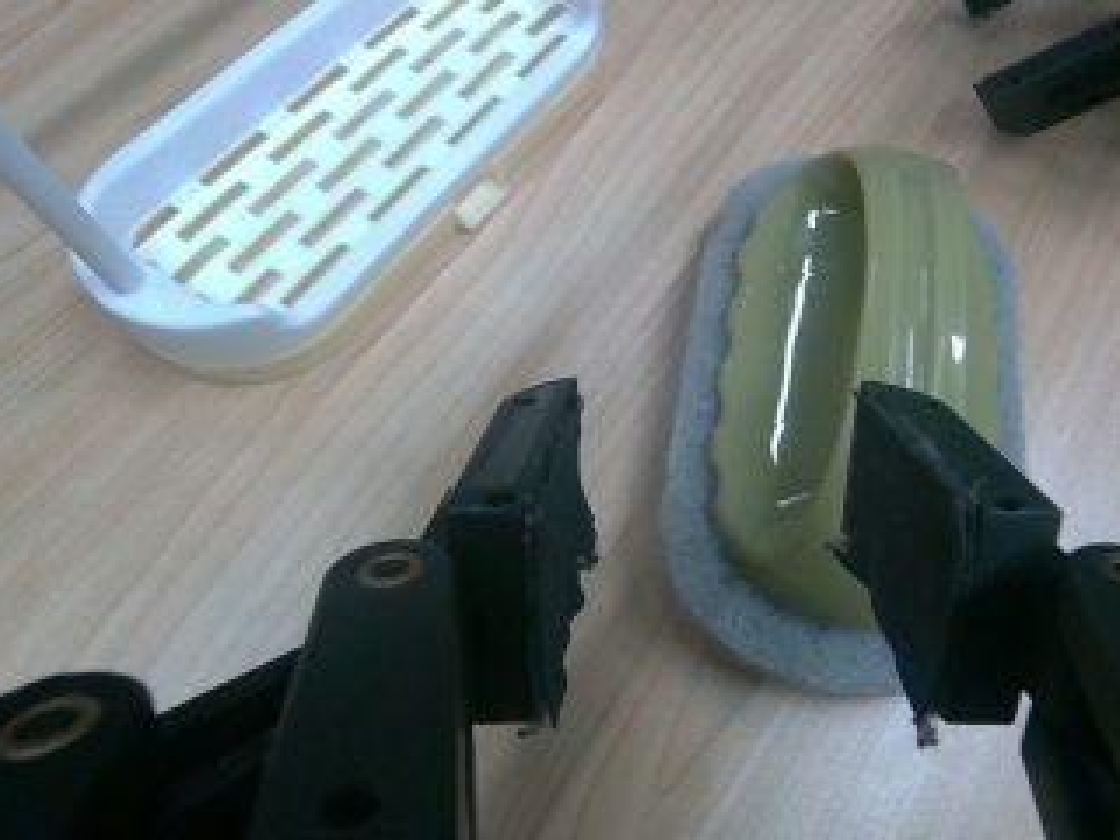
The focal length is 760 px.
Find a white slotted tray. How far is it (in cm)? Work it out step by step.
Position in the image: (320, 166)
Endpoints: (259, 47), (425, 246)
Apparent size = sqrt((425 - 259)^2 + (246 - 47)^2) = 259 px
Real size: about 7.1 cm
Distance from the camera = focal length * real size / apparent size = 760 * 7.1 / 259 = 20.8 cm
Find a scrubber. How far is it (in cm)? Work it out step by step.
Position in the image: (855, 267)
Endpoints: (809, 684), (891, 152)
Apparent size = sqrt((891 - 809)^2 + (684 - 152)^2) = 538 px
Real size: about 11.5 cm
Distance from the camera = focal length * real size / apparent size = 760 * 11.5 / 538 = 16.2 cm
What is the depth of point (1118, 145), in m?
0.239
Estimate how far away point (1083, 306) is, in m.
0.212
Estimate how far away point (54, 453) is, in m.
0.181
